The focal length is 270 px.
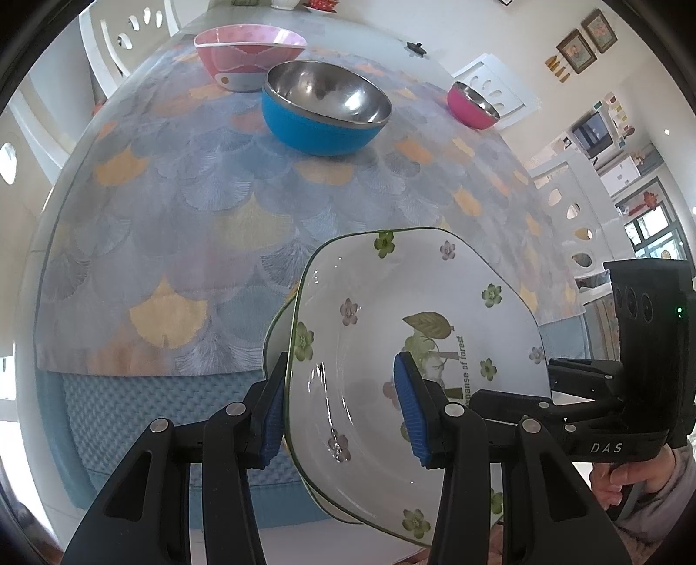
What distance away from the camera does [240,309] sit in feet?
0.511

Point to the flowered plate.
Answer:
[417,347]

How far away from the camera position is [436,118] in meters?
0.367

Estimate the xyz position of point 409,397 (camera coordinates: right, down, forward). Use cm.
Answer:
(2.2, 3.7, 8.5)

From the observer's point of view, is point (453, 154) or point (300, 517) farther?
point (453, 154)

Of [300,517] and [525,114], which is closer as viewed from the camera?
[300,517]

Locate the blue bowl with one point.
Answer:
(324, 113)

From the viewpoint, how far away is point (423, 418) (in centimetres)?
7.0

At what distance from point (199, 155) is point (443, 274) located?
209 millimetres

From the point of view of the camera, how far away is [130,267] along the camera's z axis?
0.437ft

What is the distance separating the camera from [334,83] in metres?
0.208

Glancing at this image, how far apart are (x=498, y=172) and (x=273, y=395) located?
486 millimetres

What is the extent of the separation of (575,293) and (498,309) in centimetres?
40.8

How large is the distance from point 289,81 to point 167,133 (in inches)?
4.83

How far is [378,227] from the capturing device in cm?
22.0

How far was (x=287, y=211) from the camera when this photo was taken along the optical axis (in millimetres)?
192

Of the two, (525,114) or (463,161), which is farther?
(525,114)

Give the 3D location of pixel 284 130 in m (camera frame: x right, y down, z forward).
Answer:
(-0.047, -0.125, 0.179)

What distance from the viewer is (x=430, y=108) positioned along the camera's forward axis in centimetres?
37.7
